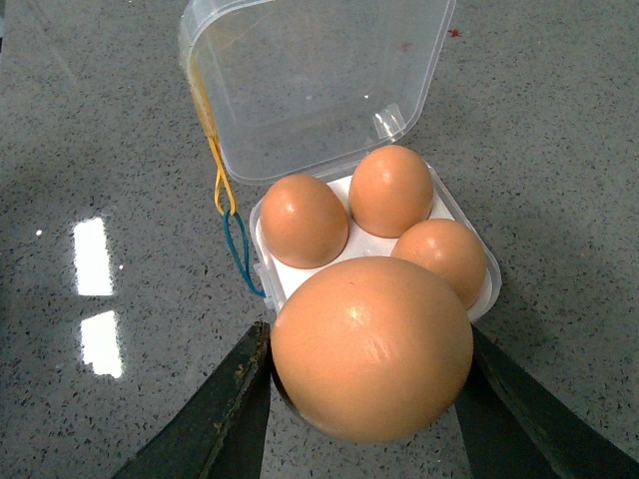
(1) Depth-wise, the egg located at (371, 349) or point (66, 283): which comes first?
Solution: egg located at (371, 349)
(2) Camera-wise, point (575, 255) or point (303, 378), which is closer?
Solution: point (303, 378)
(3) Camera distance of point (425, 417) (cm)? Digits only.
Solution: 7.5
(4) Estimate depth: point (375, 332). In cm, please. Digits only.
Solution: 7.4
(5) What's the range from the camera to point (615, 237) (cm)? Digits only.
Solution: 22.3
